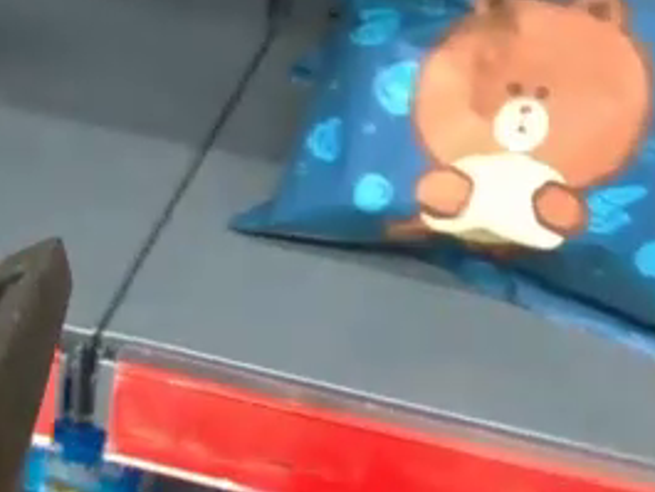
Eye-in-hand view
Taking depth into account, the point at (275, 488) and the point at (522, 243) are five inches apart.
The segment joining the point at (206, 142) and the point at (624, 421) has a length of ten inches.
The depth at the point at (522, 243) is twelve inches.
